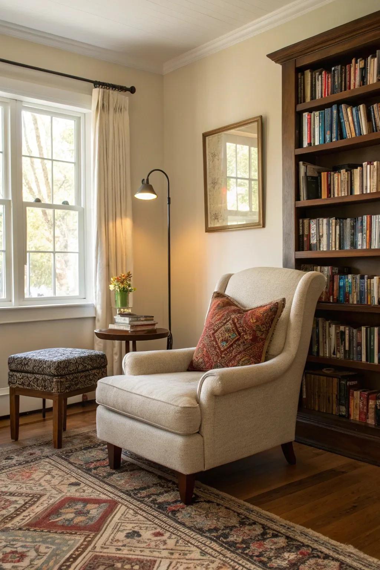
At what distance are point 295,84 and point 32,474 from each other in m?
2.67

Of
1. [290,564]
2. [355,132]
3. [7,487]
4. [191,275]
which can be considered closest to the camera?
[290,564]

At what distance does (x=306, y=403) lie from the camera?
3.28 meters

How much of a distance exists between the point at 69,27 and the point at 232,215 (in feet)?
5.85

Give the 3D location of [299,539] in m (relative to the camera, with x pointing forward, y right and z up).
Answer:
(2.02, 0.41, -0.96)

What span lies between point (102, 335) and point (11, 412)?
727mm

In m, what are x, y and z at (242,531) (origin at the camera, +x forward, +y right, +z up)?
(2.08, 0.20, -0.95)

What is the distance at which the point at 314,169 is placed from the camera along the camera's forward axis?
3.30 m

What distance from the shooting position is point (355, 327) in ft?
10.2

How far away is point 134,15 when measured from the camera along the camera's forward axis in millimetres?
3664

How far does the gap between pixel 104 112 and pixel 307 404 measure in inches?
105

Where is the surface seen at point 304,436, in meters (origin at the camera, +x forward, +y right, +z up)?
(3.19, 0.68, -0.90)

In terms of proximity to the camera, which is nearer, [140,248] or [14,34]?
[14,34]

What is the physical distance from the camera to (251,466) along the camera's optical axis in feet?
9.21

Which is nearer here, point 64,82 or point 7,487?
point 7,487

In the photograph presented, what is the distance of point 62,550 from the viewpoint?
1947mm

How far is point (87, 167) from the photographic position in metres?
4.32

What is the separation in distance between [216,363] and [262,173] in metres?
1.58

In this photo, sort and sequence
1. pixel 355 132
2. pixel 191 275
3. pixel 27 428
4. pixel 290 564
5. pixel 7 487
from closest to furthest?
pixel 290 564 → pixel 7 487 → pixel 355 132 → pixel 27 428 → pixel 191 275

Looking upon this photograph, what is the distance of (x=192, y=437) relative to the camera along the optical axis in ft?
7.48

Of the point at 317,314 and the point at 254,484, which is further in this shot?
the point at 317,314

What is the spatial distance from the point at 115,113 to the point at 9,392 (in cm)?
230

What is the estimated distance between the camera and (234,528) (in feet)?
6.89
